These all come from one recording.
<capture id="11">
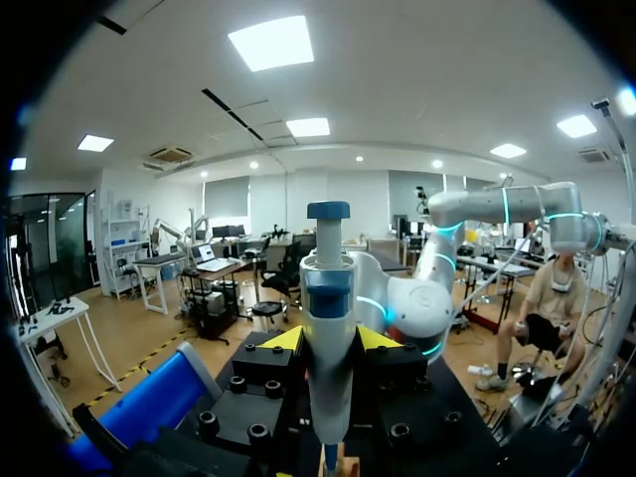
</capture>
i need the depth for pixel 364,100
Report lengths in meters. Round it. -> 2.0 meters
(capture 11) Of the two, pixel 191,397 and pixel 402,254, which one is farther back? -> pixel 402,254
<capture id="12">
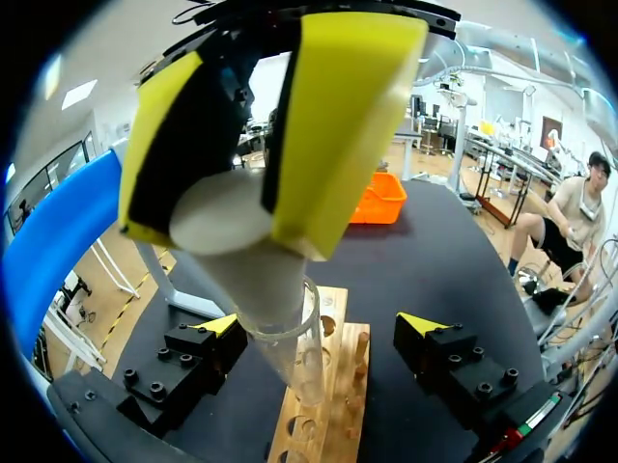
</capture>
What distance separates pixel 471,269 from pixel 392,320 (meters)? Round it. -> 0.2 meters
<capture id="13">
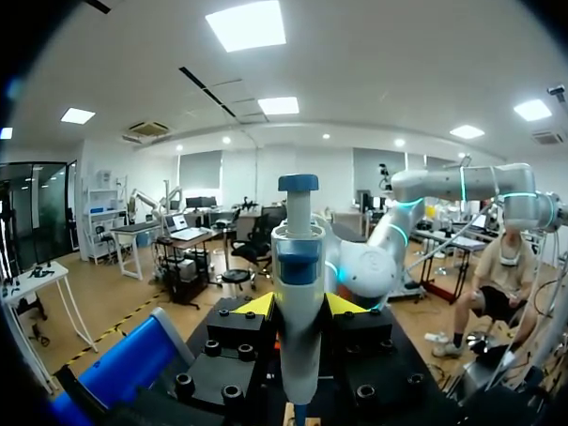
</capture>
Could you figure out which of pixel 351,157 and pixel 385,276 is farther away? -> pixel 351,157
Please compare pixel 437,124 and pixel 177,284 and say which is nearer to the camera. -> pixel 177,284
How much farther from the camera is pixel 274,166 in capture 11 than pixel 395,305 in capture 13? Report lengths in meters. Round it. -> 2.9 meters
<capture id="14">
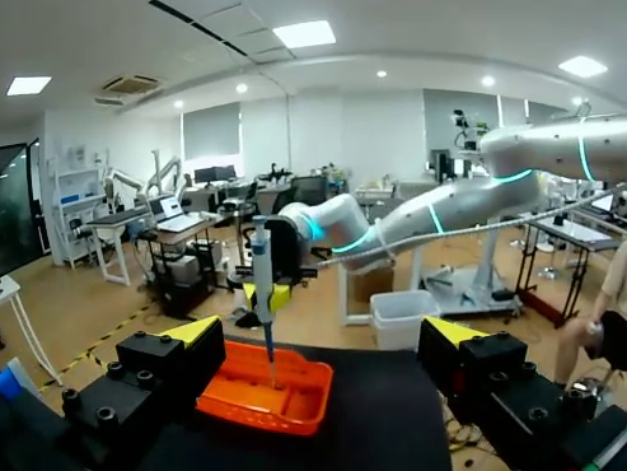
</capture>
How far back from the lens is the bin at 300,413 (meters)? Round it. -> 0.4 meters
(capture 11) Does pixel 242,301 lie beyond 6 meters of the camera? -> no
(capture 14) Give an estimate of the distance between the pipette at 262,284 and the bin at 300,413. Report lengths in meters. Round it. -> 0.3 meters
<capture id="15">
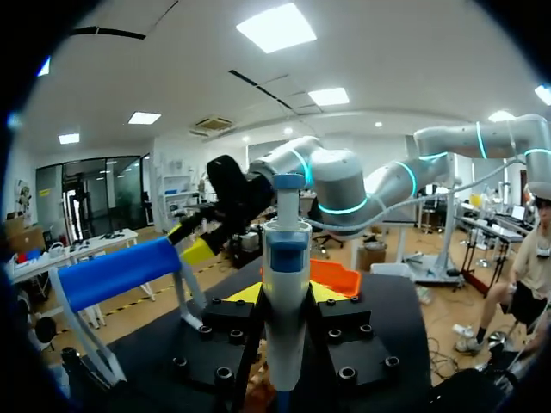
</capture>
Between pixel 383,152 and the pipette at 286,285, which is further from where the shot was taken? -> pixel 383,152
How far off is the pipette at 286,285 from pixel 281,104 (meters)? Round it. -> 3.6 meters
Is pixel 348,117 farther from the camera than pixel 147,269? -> yes
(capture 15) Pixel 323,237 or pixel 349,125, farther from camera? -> pixel 349,125
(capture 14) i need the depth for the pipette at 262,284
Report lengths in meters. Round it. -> 0.3 meters
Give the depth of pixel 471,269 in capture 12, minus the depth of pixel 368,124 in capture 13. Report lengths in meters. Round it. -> -3.1 meters
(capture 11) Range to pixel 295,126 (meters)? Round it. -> 2.7 meters
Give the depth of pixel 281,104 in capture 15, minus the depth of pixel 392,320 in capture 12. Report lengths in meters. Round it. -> 2.8 meters
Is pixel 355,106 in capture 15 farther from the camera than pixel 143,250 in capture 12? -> yes
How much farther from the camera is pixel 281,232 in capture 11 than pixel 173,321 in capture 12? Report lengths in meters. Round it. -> 4.4 meters
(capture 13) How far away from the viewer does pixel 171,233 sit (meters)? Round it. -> 2.0 meters
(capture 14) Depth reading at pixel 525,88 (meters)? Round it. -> 3.1 meters
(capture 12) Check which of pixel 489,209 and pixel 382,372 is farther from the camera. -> pixel 489,209
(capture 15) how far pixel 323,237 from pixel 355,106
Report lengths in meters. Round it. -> 2.7 meters
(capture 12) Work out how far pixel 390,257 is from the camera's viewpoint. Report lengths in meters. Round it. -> 0.3 meters
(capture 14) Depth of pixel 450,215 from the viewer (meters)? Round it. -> 0.5 meters
